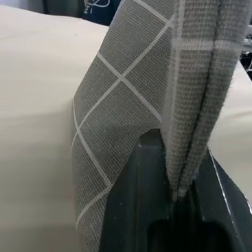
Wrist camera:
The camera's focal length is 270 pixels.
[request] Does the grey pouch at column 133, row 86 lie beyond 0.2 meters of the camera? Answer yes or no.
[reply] No
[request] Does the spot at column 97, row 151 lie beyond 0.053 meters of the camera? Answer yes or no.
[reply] Yes
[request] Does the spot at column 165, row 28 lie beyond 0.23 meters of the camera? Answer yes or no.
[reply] No
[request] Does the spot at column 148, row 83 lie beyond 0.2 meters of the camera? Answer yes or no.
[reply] No
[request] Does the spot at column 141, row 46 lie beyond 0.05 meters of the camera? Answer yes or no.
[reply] Yes
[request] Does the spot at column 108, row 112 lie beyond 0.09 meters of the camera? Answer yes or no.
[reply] Yes
